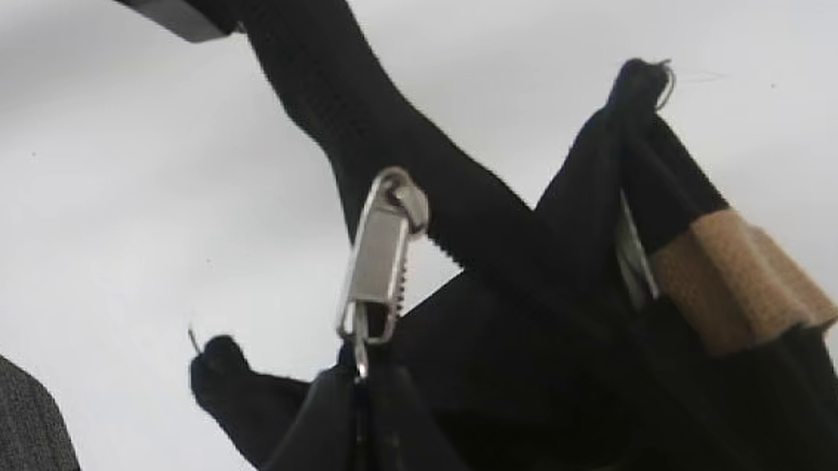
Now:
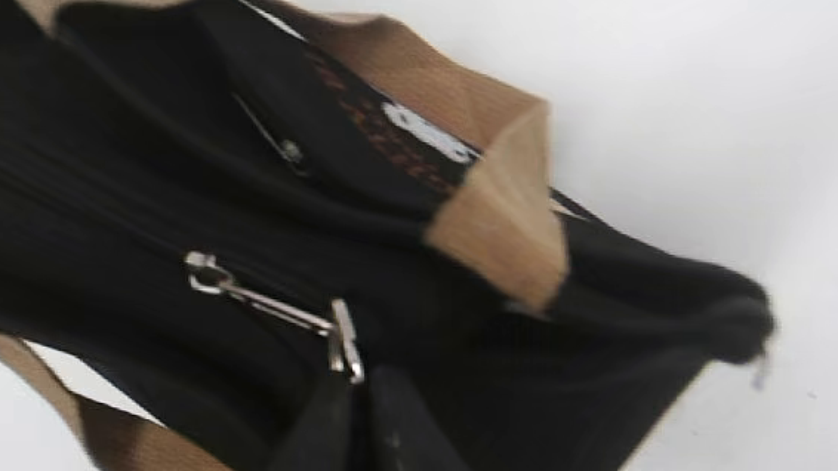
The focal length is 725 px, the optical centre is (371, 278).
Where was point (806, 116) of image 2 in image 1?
out of view
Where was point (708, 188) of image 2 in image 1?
out of view
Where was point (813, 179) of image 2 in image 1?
out of view
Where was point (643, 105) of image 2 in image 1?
out of view
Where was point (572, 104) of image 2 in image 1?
out of view
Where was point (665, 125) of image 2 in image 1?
out of view
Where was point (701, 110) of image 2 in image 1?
out of view
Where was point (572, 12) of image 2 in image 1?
out of view
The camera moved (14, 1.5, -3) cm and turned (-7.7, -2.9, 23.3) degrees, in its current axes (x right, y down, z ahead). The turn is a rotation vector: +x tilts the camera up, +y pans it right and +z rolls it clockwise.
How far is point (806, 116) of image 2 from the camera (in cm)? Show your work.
In image 1: out of view, so can't triangulate
Depth ≈ 27.5 cm
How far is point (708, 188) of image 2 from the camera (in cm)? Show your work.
In image 1: out of view, so can't triangulate
Depth ≈ 28.2 cm
